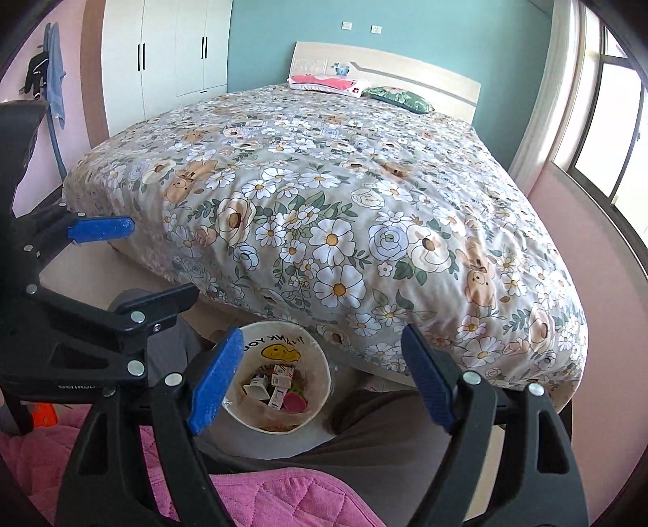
In this image, the depth of pixel column 212, row 243 is roughly 17 inches.
Pixel column 353, row 441 has a depth from the camera of 11 inches.
The distance of pixel column 129, row 404 from pixel column 426, row 246 is about 16 inches.
The distance between the lens and pixel column 420, row 421 is 11 inches.
distance from pixel column 212, row 243 to pixel column 429, row 152 is roughly 31 inches
The straight-line distance between pixel column 353, row 441 and pixel column 420, row 421 is 4 inches.
In this photo, of pixel column 129, row 404 and pixel column 475, row 199, the one closer to the camera is pixel column 129, row 404.
